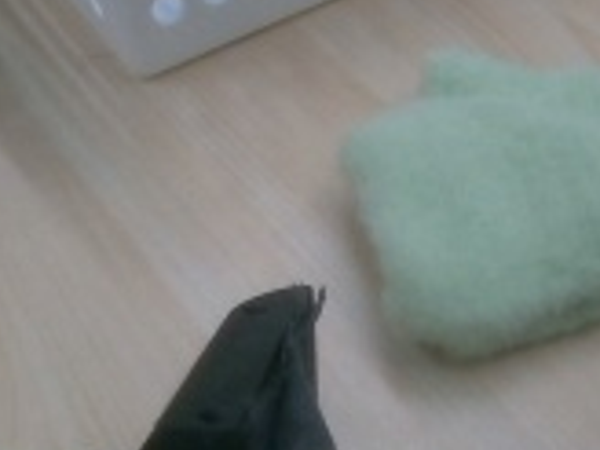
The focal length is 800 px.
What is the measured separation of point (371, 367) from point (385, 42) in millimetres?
112

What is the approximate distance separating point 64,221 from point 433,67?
0.349 ft

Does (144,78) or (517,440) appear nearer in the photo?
(517,440)

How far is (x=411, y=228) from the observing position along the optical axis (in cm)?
18.4

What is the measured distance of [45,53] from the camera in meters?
0.256

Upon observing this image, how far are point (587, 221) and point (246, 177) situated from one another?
0.297ft

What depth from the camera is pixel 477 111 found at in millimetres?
202

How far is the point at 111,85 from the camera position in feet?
0.803

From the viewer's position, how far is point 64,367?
188mm

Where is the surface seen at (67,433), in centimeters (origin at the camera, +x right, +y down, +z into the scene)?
(-4.9, 4.5, 17.8)

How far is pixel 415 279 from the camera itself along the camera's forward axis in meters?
0.178

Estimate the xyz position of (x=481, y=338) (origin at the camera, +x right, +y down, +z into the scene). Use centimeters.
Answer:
(4.1, 2.5, 17.2)

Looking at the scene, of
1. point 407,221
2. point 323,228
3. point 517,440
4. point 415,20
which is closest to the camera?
point 517,440

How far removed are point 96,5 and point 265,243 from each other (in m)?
0.083

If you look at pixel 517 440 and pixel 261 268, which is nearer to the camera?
pixel 517 440

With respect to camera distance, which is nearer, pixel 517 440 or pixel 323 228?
pixel 517 440

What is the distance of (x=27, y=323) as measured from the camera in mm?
196

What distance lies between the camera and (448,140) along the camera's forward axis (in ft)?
0.648

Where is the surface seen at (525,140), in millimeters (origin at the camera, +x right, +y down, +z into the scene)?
(57, -21, 195)

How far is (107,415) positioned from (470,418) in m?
0.080

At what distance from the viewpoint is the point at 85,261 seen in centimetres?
20.6

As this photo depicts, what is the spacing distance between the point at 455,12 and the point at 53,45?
0.123 meters

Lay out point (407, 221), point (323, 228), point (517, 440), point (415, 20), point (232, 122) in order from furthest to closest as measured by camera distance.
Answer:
point (415, 20) > point (232, 122) > point (323, 228) > point (407, 221) > point (517, 440)
